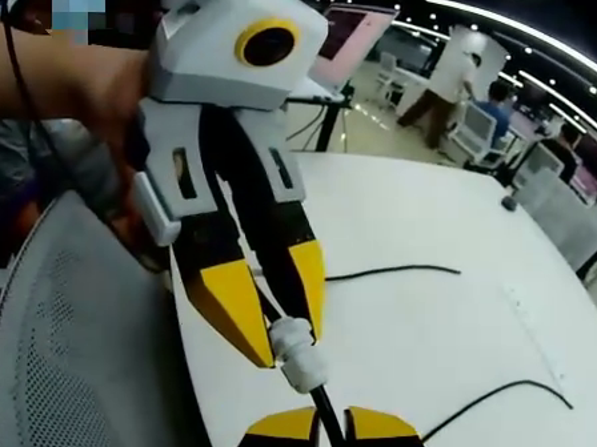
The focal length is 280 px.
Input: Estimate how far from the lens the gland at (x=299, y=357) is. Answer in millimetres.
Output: 106 millimetres
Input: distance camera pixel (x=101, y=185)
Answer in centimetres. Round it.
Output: 57 centimetres
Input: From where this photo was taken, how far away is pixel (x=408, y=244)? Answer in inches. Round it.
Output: 20 inches
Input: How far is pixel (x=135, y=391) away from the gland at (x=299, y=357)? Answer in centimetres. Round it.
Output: 21 centimetres
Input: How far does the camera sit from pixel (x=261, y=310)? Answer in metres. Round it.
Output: 0.11 metres
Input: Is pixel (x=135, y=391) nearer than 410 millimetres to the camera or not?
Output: yes
